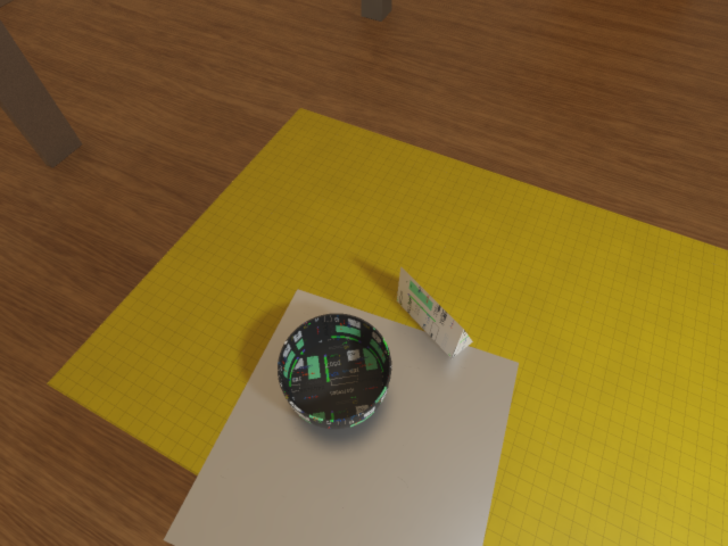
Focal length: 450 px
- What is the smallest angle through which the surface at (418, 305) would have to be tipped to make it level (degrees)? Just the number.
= 90
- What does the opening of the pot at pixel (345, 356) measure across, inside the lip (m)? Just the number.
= 0.149
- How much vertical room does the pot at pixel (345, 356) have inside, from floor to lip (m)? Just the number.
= 0.066
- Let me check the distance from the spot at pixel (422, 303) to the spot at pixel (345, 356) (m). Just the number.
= 0.143
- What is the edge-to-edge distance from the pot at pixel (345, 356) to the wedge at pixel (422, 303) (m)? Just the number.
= 0.083
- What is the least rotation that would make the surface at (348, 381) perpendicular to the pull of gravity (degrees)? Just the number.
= 0
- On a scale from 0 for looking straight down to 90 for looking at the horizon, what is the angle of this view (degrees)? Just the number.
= 33
